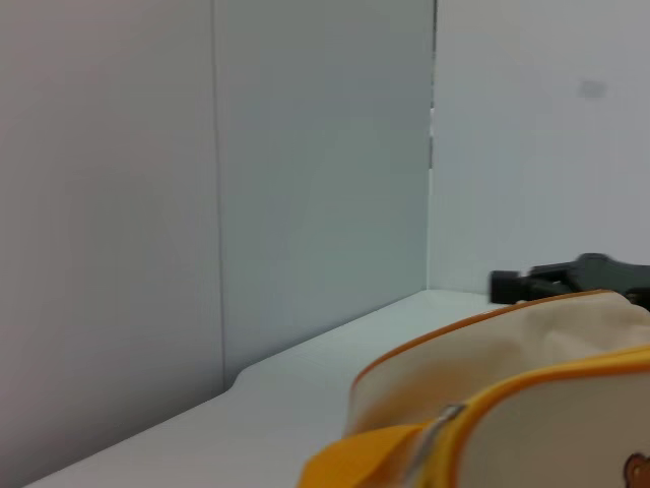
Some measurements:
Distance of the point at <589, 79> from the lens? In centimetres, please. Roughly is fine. That's 75 cm.
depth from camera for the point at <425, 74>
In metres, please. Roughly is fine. Roughly 0.82 m from the viewpoint.
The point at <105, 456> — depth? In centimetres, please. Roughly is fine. That's 42 cm.
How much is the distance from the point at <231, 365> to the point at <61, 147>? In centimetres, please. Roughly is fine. About 25 cm.
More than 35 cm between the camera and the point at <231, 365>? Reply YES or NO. YES.
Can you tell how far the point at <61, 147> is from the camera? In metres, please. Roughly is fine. It's 0.42 m away.
